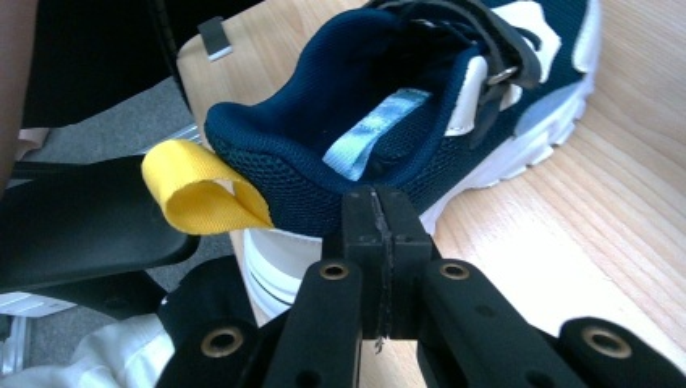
**Question:** What's the depth of the spot at pixel <256, 162> in this frame? Measure in inches. Tell me briefly.
**Answer:** Around 3.9 inches.

**Question:** What's the front-to-back distance from the spot at pixel <177, 186> to the spot at pixel <225, 29>, relative to the camera? Measure in inches. Answer in a sentence.
**Answer:** The spot at pixel <225, 29> sits 8.4 inches further back.

**Question:** distance between the spot at pixel <54, 222> and the spot at pixel <596, 136>? Measure in inches. Tell me briefly.
**Answer:** About 14.1 inches, straight-line.

**Question:** Estimate how far the spot at pixel <225, 29> lies from the spot at pixel <361, 86> in the physical scene. Measure in inches. Tell me briefly.
**Answer:** Best guess: 8.0 inches.

**Question:** Please give distance of the spot at pixel <256, 162> from the spot at pixel <28, 350>. Measure in inches. Tell me briefly.
**Answer:** Approximately 52.9 inches.

**Question:** Check whether the distance from the camera to the spot at pixel <28, 350> is below 30 inches. (Y/N)
**Answer:** N

**Question:** what depth is the spot at pixel <596, 136> at
Measure in inches. Tell me briefly.
**Answer:** 7.2 inches from the camera.

**Question:** Checking: how far is the spot at pixel <54, 222> from my camera right now? Measure in inches. Answer in a sentence.
**Answer:** It's roughly 10.1 inches from the lens.

